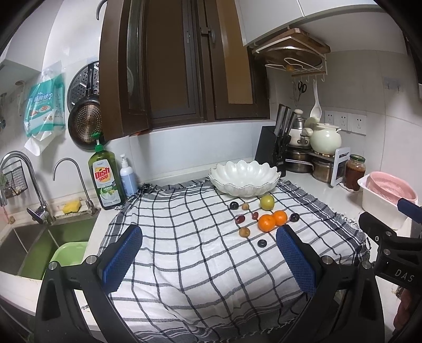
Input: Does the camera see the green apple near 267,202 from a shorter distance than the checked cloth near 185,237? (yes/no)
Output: no
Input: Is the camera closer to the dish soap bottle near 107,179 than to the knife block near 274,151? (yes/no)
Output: yes
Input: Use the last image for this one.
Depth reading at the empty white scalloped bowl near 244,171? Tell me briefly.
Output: Looks like 73.1 cm.
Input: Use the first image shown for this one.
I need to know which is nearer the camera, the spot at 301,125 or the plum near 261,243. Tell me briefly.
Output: That would be the plum near 261,243.
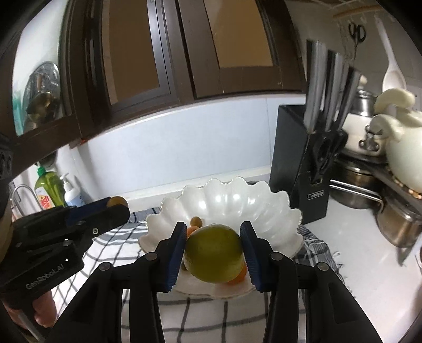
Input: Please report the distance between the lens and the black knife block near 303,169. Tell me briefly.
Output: Roughly 24.8 cm.
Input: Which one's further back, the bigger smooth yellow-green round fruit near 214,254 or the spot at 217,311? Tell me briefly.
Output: The spot at 217,311 sits farther back.
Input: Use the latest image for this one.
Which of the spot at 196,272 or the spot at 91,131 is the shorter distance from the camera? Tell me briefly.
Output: The spot at 196,272, it seems.
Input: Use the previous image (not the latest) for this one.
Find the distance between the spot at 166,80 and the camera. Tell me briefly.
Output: Roughly 69.5 cm from the viewpoint.
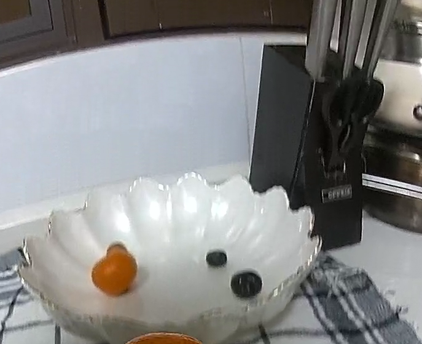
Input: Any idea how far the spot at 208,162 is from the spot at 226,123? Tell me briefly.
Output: Somewhere around 6.3 cm.
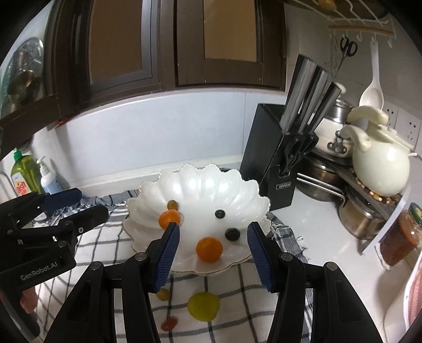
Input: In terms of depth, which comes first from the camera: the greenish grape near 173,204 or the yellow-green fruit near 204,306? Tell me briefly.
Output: The yellow-green fruit is the nearer one.
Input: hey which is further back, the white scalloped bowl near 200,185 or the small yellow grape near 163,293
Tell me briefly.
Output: I'd go with the white scalloped bowl.
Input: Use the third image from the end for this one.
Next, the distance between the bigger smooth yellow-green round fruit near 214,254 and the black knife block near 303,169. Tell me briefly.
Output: I get 22.5 cm.
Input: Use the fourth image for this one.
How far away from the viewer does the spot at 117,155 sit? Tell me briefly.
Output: 38.8 cm, roughly.
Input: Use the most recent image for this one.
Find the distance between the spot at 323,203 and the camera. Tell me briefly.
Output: Looks like 38.3 cm.
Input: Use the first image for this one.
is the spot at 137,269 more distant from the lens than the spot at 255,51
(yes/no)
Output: no
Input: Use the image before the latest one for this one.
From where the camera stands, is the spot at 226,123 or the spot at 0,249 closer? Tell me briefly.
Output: Closer: the spot at 0,249
